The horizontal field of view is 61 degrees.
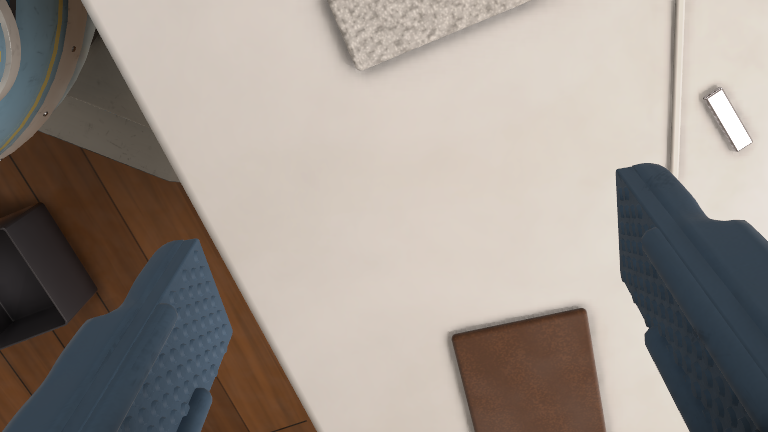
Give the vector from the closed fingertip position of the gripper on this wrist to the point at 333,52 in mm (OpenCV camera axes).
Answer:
(-41, -123, 300)

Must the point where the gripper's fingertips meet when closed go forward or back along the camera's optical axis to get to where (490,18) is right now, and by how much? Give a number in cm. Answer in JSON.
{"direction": "forward", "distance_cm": 28.9}

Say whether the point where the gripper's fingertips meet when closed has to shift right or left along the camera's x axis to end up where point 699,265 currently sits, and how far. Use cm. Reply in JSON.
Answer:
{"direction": "right", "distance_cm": 4.4}

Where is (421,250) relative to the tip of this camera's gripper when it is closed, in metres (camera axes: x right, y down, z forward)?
(0.023, 0.017, 0.353)

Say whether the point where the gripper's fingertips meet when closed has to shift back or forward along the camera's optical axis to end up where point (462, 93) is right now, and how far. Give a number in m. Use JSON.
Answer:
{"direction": "forward", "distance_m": 0.308}

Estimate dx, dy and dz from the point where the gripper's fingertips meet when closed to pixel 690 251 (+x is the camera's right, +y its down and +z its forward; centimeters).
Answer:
(4.5, -0.4, -4.5)

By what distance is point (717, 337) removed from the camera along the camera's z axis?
0.295 ft

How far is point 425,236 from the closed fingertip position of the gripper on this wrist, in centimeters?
35.0

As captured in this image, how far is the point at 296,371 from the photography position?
0.55 m

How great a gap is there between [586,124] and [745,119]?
0.368 feet

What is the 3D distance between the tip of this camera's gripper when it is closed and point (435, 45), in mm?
324

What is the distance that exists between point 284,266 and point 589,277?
0.788 feet

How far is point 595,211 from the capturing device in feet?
1.61

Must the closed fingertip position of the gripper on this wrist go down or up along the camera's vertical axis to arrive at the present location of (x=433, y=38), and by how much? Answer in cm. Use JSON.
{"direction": "up", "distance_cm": 12.9}

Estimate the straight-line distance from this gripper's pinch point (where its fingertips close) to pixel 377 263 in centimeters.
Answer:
36.0

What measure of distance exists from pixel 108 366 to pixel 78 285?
1.35 m

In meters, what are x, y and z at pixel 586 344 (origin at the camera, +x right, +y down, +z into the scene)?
(0.163, 0.103, 0.525)

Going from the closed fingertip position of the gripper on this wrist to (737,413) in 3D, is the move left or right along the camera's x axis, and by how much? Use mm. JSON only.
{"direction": "right", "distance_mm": 44}

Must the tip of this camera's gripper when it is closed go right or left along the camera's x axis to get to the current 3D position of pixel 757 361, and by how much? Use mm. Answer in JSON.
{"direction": "right", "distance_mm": 42}

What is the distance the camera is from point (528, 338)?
20.63 inches
